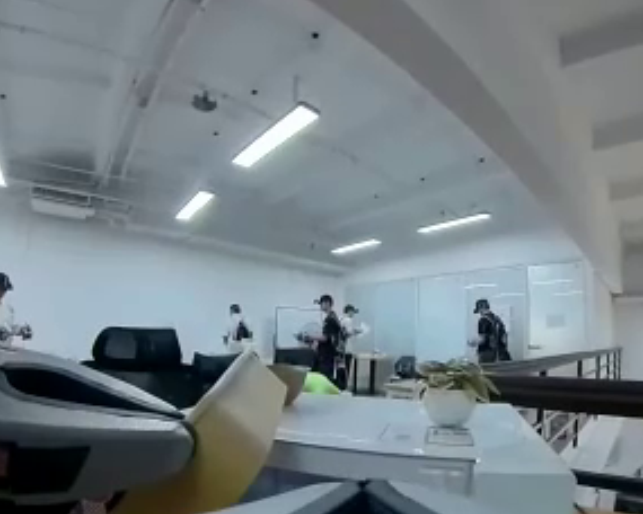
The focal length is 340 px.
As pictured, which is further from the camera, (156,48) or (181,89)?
(181,89)

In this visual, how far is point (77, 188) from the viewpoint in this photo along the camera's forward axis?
459.6cm

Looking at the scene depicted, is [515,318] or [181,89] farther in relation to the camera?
[515,318]

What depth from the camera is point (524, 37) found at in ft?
7.774

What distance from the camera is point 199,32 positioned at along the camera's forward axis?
108.16 inches

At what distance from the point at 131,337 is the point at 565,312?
5.249 m

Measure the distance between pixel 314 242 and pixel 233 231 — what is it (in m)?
1.516

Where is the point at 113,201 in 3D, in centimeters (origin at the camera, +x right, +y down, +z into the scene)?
(-316.7, -90.6, 499.1)

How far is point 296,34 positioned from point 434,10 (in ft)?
6.710

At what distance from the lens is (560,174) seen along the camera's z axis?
80.14 inches

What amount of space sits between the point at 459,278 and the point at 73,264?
19.831 feet

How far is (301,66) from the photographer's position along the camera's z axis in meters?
3.152

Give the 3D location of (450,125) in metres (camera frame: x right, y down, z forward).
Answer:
(1.440, -1.569, 3.733)

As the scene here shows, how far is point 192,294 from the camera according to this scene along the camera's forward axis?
557.5cm

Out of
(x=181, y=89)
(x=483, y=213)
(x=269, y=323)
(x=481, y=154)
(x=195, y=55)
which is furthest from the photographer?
(x=269, y=323)

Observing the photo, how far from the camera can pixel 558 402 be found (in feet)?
2.063

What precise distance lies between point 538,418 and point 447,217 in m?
4.150

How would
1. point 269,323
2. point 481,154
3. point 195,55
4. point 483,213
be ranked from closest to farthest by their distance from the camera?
point 195,55, point 481,154, point 483,213, point 269,323

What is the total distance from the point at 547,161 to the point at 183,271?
532.9cm

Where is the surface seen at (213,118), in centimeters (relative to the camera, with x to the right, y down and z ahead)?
(-124.1, -158.6, 384.0)

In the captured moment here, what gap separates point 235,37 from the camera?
2824 mm

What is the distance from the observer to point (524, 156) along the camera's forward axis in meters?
1.735

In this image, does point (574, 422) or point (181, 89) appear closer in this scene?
point (574, 422)
